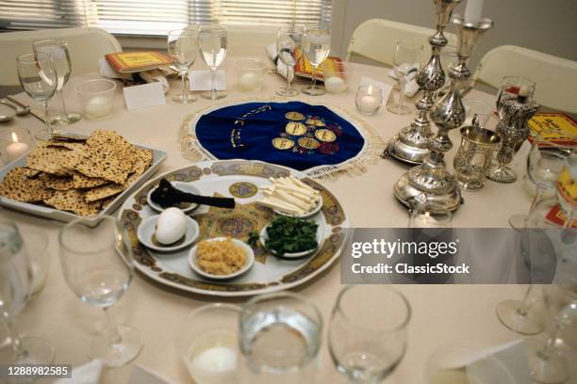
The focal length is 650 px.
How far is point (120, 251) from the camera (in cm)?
81.4
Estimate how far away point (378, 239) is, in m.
1.005
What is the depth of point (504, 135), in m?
1.152
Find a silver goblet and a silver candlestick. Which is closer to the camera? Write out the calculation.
Silver goblet: pixel (511, 136), depth ≈ 114.5 cm
Silver candlestick: pixel (444, 121), depth ≈ 103.7 cm
Compare the depths: 103.7 < 114.5
Closer to the camera: silver candlestick
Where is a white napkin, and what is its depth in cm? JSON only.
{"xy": [143, 74], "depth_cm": 144.9}
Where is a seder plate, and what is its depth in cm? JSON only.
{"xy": [236, 228], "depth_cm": 100.1}
